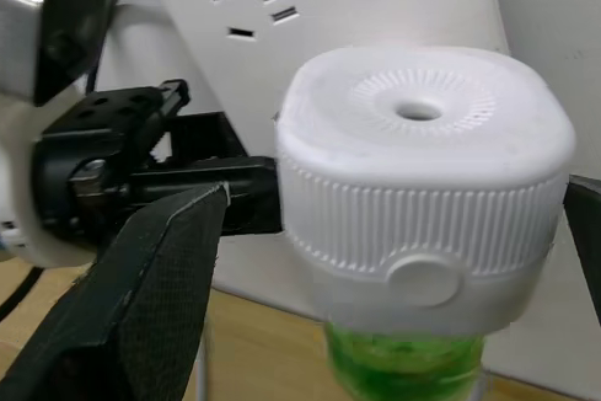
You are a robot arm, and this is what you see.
<question>Camera-to-mosquito repellent heater range? No need to be exact.</question>
<answer>~77 millimeters.</answer>
<question>What's the grasp width for the mosquito repellent heater? No need to be exact.</question>
<answer>~50 millimeters.</answer>
